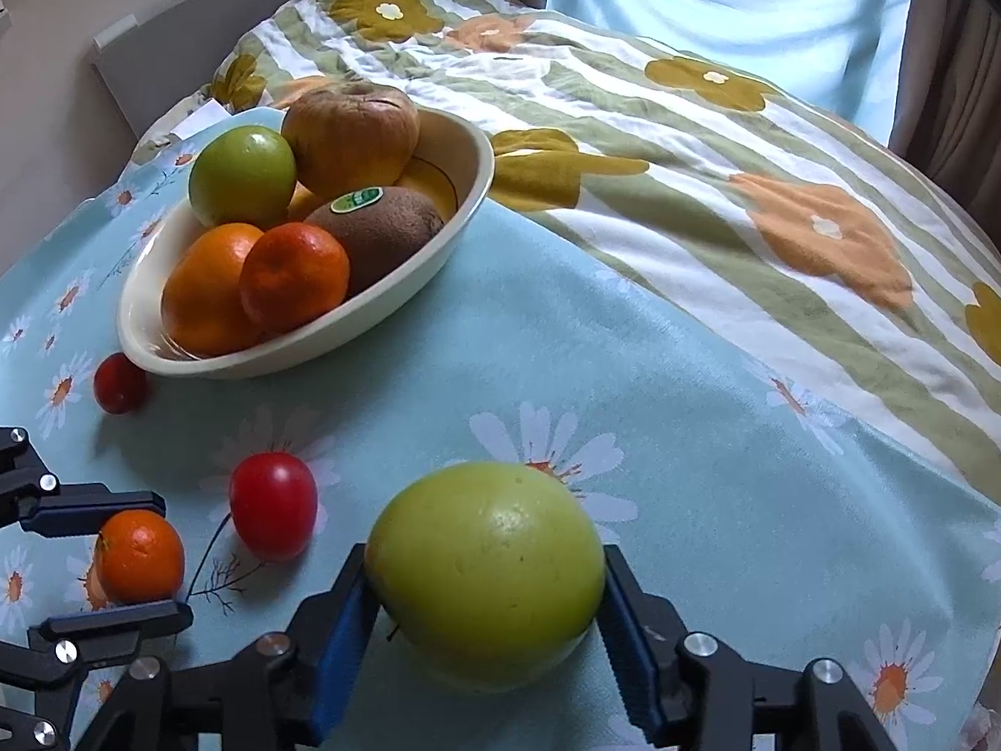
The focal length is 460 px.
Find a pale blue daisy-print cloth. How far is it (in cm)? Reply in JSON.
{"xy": [793, 532], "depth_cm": 12.5}
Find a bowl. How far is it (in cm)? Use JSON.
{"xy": [454, 146], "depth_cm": 19.8}
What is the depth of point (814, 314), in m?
0.368
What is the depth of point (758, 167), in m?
0.488
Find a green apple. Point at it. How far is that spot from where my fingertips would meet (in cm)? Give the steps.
Where the fingertips would meet: pixel (486, 567), depth ≈ 12.9 cm
Green apple: pixel (483, 559), depth ≈ 8.5 cm
Forward = object depth - fingertip depth = 8.5 - 12.9 = -4.4 cm
Right of the fingertips ≈ -0.1 cm
Down from the fingertips ≈ -1.4 cm
Straight-line distance = √(forward² + right² + down²) = √((-4.4)² + (-0.1)² + (-1.4)²) = 4.6 cm
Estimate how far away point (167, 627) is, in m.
0.113
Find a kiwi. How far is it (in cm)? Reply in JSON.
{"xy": [379, 226], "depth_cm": 14.9}
